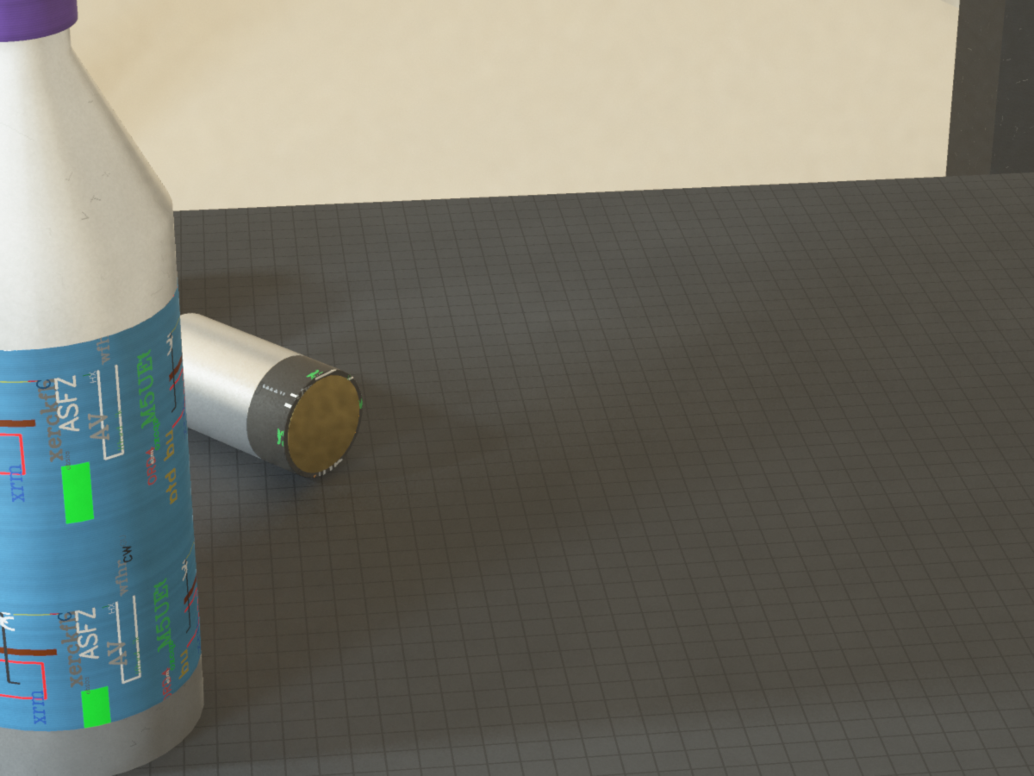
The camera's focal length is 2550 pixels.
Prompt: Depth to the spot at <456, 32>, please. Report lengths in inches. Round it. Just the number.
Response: 140

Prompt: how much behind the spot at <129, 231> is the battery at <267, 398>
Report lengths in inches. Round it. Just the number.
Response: 7

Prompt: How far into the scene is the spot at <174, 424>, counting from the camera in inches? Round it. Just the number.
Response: 23

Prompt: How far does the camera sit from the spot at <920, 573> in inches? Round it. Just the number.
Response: 27

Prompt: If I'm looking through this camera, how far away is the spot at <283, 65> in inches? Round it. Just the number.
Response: 135

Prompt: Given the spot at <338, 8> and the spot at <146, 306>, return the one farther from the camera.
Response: spot at <338, 8>

